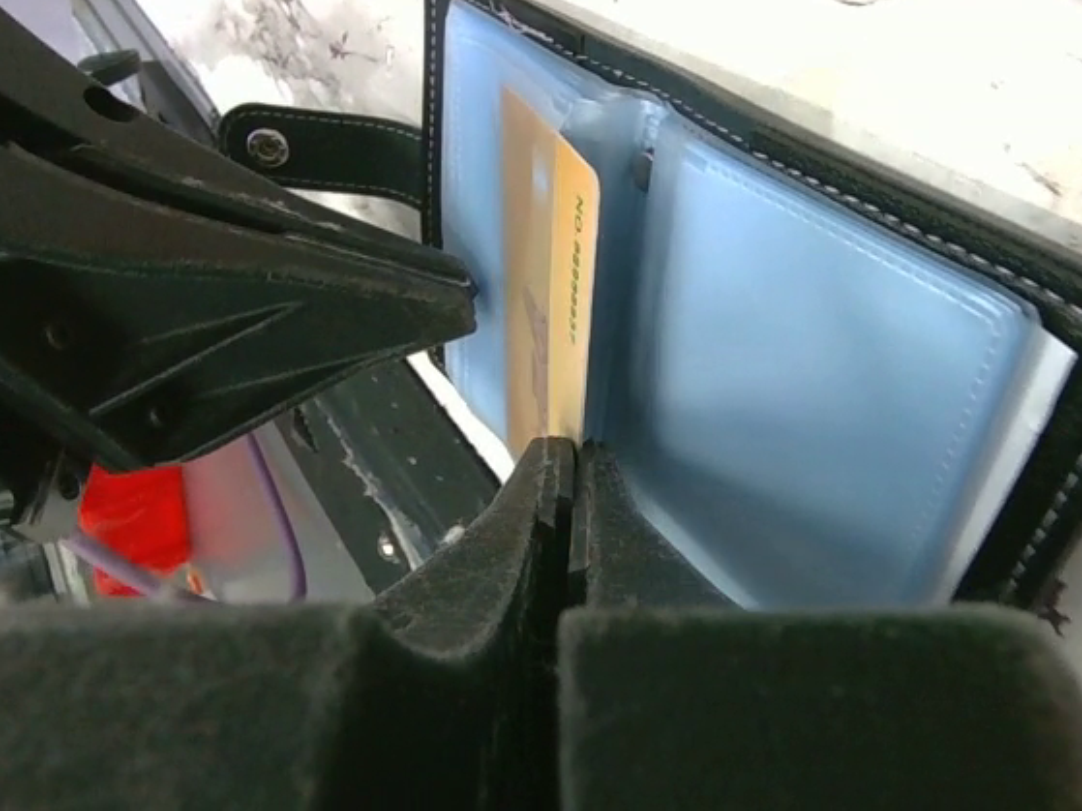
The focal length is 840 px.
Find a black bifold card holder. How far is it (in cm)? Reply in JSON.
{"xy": [879, 376], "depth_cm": 10.6}
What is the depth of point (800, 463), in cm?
12.1
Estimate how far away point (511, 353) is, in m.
0.180
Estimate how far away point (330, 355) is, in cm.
18.0
